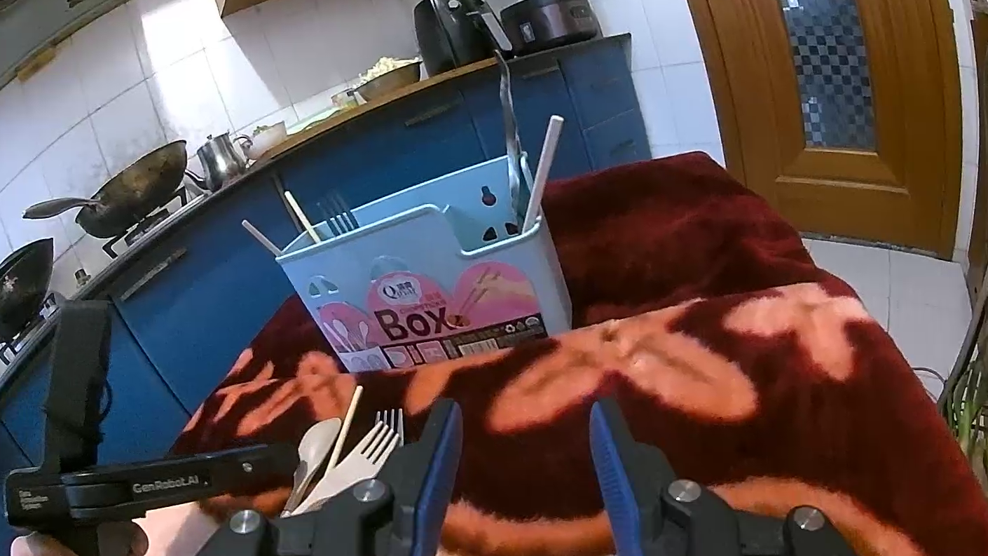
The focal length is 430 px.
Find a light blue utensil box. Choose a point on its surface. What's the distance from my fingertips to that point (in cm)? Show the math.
Where the fingertips would meet: pixel (526, 419), depth ≈ 12.9 cm
Light blue utensil box: pixel (415, 287), depth ≈ 26.5 cm
Forward = object depth - fingertip depth = 26.5 - 12.9 = 13.6 cm
Right of the fingertips ≈ -6.9 cm
Down from the fingertips ≈ -4.5 cm
Total distance = √(forward² + right² + down²) = √(13.6² + (-6.9)² + (-4.5)²) = 15.9 cm
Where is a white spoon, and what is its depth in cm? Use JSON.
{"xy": [317, 442], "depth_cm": 24.3}
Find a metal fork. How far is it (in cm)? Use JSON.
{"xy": [383, 439], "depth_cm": 22.7}
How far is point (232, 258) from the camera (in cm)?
62.8
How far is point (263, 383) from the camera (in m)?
0.352
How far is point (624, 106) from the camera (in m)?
1.353
